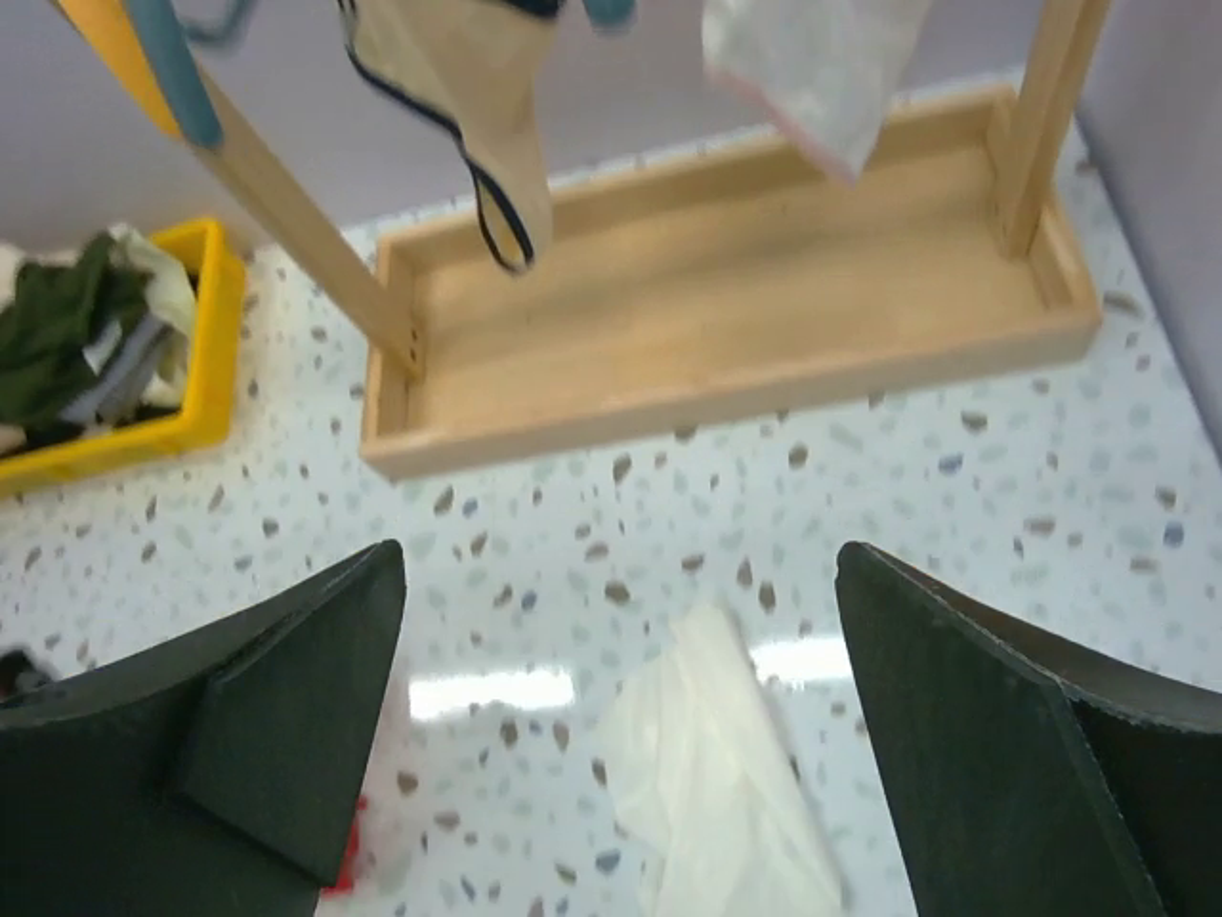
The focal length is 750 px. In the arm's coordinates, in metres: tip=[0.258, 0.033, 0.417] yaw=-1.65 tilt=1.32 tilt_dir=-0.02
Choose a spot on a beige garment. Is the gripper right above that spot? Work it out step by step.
Beige garment: pixel (461, 62)
Where the gripper would land: (777, 744)
Gap right in the image: about -0.112 m
Gap up in the image: about 0.312 m
Image right, in the arm's axes = (cos(yaw), sin(yaw)) = (cos(-1.65), sin(-1.65)) = (-0.079, -0.997)
Image up, in the arm's axes = (-sin(yaw), cos(yaw)) = (0.997, -0.079)
Move = gap right * image right + gap up * image up = -0.112 * (-0.079, -0.997) + 0.312 * (0.997, -0.079) = (0.320, 0.087) m
New position = tip + move = (0.258, 0.033) + (0.320, 0.087) = (0.578, 0.120) m
Distance to move = sqrt(0.320^2 + 0.087^2) = 0.332 m
Lined up (within 0.02 m)? 0.332 >= 0.02, so no
